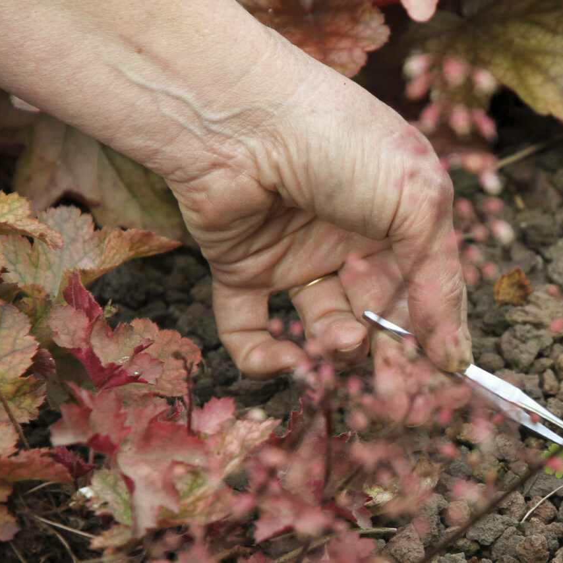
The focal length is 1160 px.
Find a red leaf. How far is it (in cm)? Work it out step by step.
Location: (76, 250)
Edges: (7, 261), (177, 242)
Size in pixels = sqrt((177 - 7)^2 + (261 - 242)^2) = 171 px
Actual size: about 6.3 cm
Distance from the camera = focal length * actual size / size in pixels = 1160 * 6.3 / 171 = 42.7 cm
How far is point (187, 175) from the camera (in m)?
0.450
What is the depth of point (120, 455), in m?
0.349
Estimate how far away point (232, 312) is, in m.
0.484
